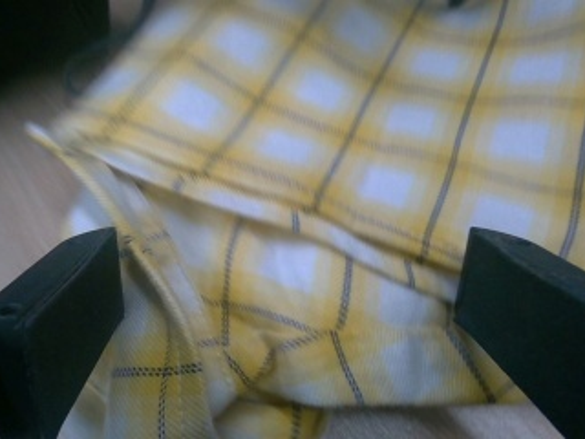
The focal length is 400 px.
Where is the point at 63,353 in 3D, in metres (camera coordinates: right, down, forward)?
(-0.038, 0.023, 0.063)

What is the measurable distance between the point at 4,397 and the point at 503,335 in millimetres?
89

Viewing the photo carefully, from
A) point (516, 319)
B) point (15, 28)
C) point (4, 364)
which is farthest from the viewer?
point (15, 28)

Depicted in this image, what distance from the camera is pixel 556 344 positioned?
7.1cm

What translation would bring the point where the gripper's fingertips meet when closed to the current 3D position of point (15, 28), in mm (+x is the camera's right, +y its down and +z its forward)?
(-119, -91, 50)

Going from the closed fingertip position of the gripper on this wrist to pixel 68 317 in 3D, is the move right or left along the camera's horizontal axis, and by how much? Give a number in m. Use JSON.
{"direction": "left", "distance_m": 0.036}

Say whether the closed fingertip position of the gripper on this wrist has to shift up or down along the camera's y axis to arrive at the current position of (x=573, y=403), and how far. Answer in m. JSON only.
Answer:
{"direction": "down", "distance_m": 0.023}

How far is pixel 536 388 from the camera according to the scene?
0.075 meters

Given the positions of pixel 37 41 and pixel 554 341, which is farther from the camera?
pixel 37 41

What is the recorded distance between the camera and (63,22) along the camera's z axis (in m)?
0.171

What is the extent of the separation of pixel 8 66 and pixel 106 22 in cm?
4.9

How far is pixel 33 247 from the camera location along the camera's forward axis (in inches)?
5.10

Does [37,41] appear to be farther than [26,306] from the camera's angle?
Yes

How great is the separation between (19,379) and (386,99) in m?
0.153

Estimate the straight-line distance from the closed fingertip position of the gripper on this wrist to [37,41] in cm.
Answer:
15.6

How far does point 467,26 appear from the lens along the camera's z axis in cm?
17.9

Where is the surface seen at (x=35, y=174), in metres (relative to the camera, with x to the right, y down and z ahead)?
(-0.097, -0.017, 0.142)

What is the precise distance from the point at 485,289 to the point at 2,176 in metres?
0.164

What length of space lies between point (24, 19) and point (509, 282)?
0.205 m

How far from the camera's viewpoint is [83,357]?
0.229ft

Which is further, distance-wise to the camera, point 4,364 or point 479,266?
point 479,266

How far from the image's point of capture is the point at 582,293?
6.8cm

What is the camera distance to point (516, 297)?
8.0 centimetres

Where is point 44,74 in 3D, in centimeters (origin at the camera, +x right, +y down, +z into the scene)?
(-11.0, -6.5, 16.6)

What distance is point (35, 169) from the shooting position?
0.143 m

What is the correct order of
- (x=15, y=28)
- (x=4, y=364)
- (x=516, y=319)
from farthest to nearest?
1. (x=15, y=28)
2. (x=516, y=319)
3. (x=4, y=364)
